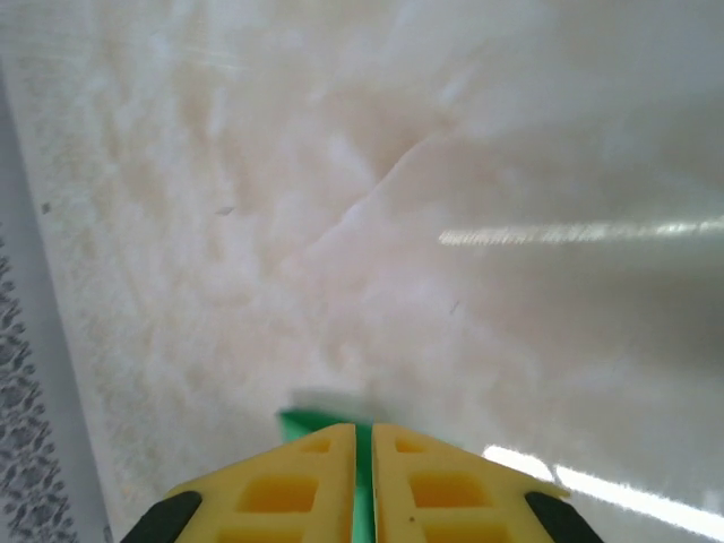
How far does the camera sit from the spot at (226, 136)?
0.202 m from the camera.
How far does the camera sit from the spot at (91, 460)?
0.637 m from the camera.
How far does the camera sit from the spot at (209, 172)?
0.219 m from the camera.
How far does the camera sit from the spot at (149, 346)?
0.337 m from the camera.
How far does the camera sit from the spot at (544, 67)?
0.102 m from the camera.
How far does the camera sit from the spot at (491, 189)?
0.117 m from the camera.
